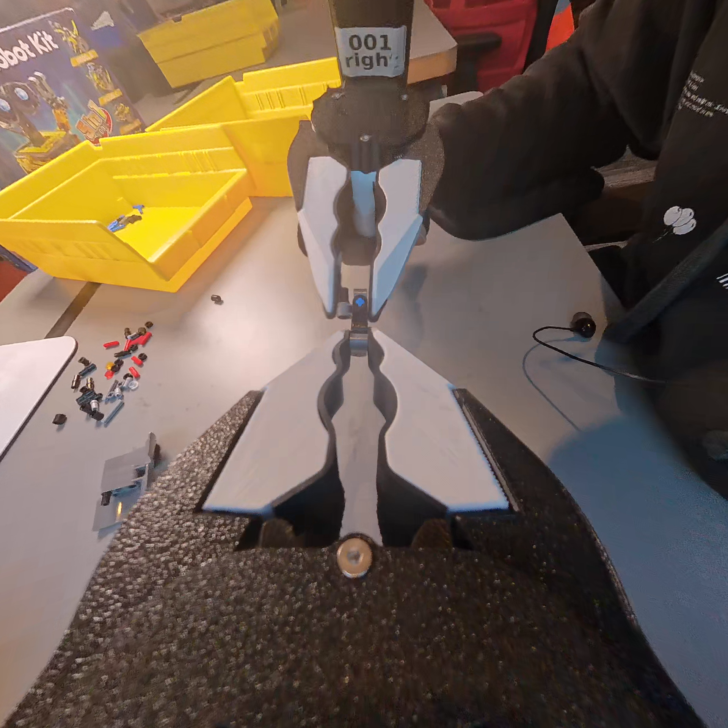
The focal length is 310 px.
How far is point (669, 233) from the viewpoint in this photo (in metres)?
0.190

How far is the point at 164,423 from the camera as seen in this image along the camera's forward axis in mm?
267

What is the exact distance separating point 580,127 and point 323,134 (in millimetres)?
259

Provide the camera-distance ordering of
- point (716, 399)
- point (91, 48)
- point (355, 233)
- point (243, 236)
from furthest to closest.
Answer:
1. point (91, 48)
2. point (243, 236)
3. point (355, 233)
4. point (716, 399)

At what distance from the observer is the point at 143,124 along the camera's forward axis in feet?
1.838

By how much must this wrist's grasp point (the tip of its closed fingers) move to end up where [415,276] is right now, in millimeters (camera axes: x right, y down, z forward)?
(52, -73, 153)

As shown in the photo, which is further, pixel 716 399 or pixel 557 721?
pixel 716 399

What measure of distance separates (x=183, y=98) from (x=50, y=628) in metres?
0.976

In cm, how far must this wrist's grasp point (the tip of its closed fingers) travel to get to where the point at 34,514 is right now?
30.6

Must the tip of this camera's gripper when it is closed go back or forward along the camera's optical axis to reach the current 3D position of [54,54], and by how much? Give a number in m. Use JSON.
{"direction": "forward", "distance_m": 0.289}

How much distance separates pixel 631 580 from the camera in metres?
0.151

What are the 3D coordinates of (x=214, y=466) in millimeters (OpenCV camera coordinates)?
(-35, 24, 72)

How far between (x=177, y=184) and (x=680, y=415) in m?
0.638

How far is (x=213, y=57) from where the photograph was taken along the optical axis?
74.4cm

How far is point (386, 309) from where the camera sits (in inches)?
11.40

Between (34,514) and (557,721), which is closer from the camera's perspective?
(557,721)

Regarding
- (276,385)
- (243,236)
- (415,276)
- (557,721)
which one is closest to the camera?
(557,721)

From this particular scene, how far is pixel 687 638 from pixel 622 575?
0.093 feet

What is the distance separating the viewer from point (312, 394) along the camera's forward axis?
0.094 m

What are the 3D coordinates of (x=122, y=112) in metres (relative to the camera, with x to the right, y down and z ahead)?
(-0.416, -0.433, 0.527)

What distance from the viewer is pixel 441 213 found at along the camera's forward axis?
333 millimetres

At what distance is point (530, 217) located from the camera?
0.310m

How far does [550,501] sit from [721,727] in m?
0.164

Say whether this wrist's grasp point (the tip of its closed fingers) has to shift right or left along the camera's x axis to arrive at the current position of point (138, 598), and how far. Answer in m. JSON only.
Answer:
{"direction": "left", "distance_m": 0.037}

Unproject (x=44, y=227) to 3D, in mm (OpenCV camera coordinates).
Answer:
(-341, -146, 326)

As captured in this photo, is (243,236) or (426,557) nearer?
(426,557)

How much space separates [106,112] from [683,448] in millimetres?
840
